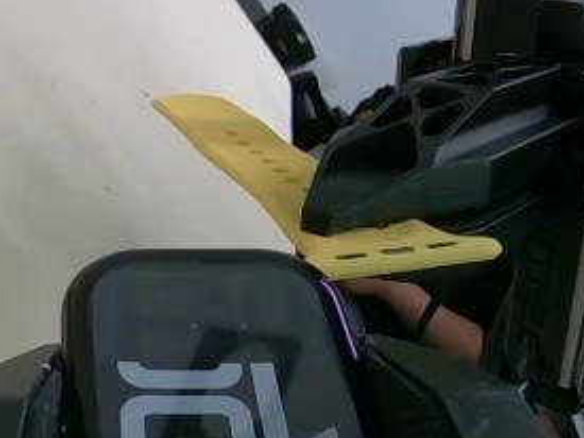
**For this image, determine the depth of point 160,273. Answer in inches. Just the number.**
4.0

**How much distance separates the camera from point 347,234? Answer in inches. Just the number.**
4.6

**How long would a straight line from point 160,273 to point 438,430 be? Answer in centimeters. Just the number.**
4.0

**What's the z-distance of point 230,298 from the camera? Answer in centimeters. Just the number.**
10.1

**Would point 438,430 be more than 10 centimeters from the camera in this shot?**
No.

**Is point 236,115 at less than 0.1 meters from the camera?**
No.

